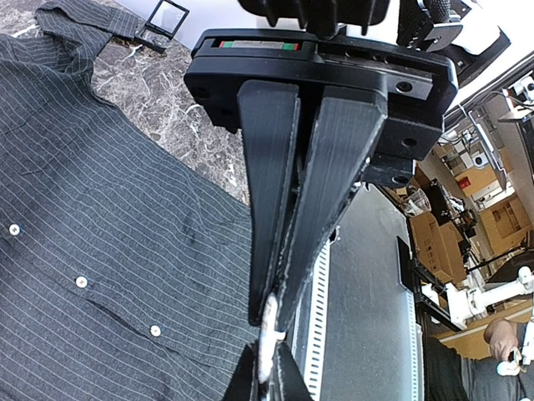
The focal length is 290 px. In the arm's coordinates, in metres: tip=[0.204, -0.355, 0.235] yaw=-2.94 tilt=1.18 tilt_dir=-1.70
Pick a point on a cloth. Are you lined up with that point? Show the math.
Cloth: pixel (125, 251)
Where the gripper would land if it went straight down: (127, 363)
Offset right in the image ≈ -0.023 m
Offset up in the image ≈ 0.119 m
Image right, in the arm's axes = (cos(yaw), sin(yaw)) = (cos(-2.94), sin(-2.94)) = (-0.980, -0.200)
Image up, in the arm's axes = (-sin(yaw), cos(yaw)) = (0.200, -0.980)
Move = offset right × image right + offset up × image up = -0.023 × (-0.980, -0.200) + 0.119 × (0.200, -0.980) = (0.046, -0.112) m
New position = tip + move = (0.204, -0.355) + (0.046, -0.112) = (0.250, -0.467) m
Distance to move = √(0.046² + (-0.112)²) = 0.121 m
Lined up (within 0.02 m)? 0.121 ≥ 0.02, so no
